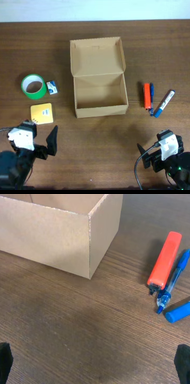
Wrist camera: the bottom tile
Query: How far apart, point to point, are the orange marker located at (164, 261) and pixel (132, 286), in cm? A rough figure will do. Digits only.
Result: 5
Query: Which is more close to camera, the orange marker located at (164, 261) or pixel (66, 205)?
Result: orange marker located at (164, 261)
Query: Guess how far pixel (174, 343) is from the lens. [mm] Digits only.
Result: 202
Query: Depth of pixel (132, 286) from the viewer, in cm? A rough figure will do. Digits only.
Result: 25
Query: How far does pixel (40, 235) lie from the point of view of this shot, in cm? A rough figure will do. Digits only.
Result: 23
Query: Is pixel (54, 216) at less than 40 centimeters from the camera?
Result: yes
